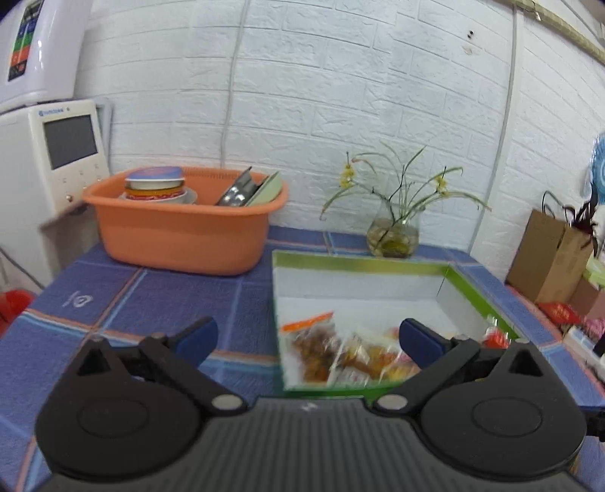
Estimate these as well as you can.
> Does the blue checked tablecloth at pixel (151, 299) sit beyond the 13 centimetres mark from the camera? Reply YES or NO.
YES
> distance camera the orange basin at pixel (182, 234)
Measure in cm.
approximately 34.4 centimetres
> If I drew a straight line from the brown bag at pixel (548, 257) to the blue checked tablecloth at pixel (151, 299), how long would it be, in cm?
approximately 92.3 centimetres
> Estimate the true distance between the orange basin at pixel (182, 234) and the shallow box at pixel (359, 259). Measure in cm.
approximately 24.0 centimetres
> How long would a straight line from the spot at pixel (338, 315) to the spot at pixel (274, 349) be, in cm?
approximately 10.8 centimetres
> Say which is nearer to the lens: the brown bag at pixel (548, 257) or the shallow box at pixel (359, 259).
the shallow box
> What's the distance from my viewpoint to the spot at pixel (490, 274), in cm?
approximately 58.3 centimetres
